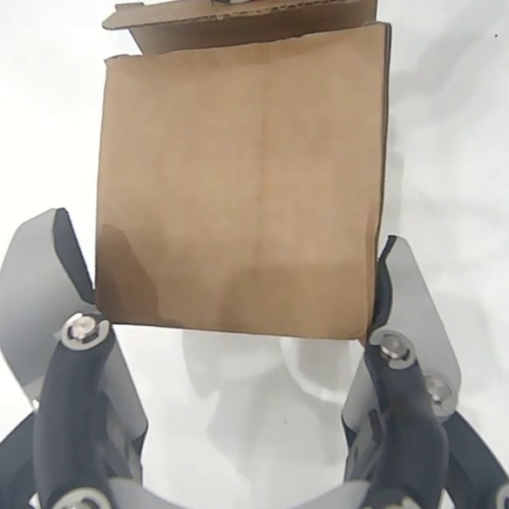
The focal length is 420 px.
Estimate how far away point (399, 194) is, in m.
0.18
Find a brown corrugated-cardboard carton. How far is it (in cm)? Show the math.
Position in the image: (239, 188)
Edge pixels: (235, 331), (248, 3)
Size in the image = sqrt((248 - 235)^2 + (331 - 3)^2) = 328 px
Actual size ≈ 8.6 cm
Distance = focal length * actual size / size in the image = 420 * 8.6 / 328 = 11.0 cm
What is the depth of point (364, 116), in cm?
10.7
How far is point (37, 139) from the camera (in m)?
0.26
